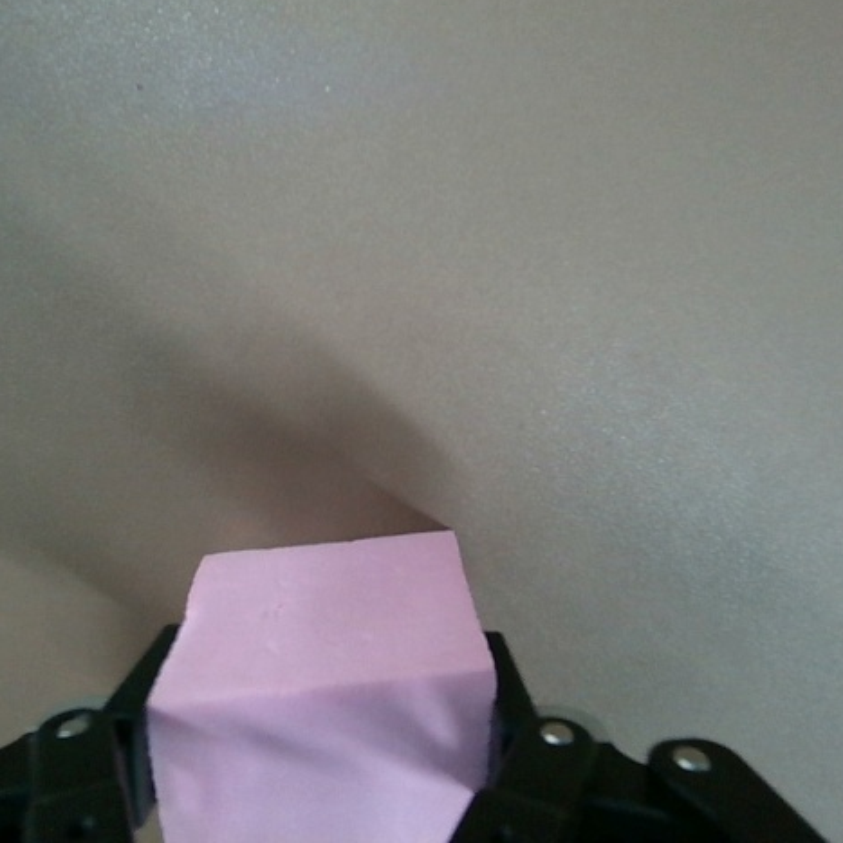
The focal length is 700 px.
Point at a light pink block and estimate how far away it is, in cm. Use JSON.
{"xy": [325, 690], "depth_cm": 12.1}
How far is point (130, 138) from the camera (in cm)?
14.7
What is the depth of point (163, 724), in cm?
12.0
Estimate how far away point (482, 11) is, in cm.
14.4
